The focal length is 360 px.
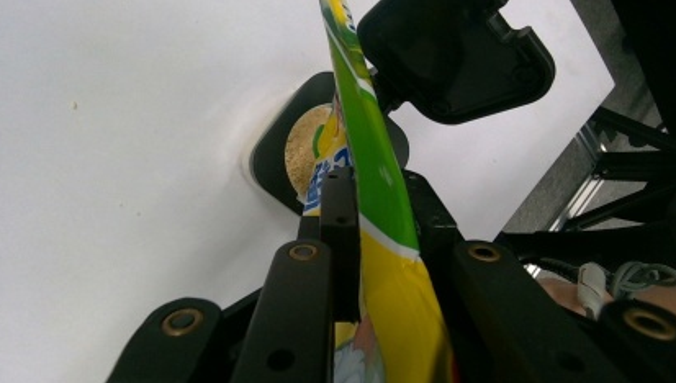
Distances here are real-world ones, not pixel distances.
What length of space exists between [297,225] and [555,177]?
132.3 centimetres

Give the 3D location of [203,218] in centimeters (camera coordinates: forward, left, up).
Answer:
(24.7, 9.4, -1.9)

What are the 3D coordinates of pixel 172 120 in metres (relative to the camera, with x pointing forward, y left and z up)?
(0.235, 0.110, 0.047)

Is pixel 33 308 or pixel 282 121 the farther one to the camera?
pixel 33 308

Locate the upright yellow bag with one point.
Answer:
[374,161]

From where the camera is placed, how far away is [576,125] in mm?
364

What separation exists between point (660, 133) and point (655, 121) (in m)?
0.309

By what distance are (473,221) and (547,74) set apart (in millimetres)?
213

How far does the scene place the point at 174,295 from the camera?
9.61 inches

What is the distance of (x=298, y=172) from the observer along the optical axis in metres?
0.184

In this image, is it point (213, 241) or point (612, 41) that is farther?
point (612, 41)

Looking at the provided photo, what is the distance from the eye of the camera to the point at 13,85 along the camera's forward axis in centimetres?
20.4

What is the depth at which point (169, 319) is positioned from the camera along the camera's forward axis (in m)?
0.060

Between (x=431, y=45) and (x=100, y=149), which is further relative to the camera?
(x=100, y=149)

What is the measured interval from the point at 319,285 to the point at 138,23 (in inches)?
9.28

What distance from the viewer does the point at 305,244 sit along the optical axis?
0.257ft

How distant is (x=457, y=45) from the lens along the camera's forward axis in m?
0.149

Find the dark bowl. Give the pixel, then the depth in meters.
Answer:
[275,156], 0.180 meters

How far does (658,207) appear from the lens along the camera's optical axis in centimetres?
112.1
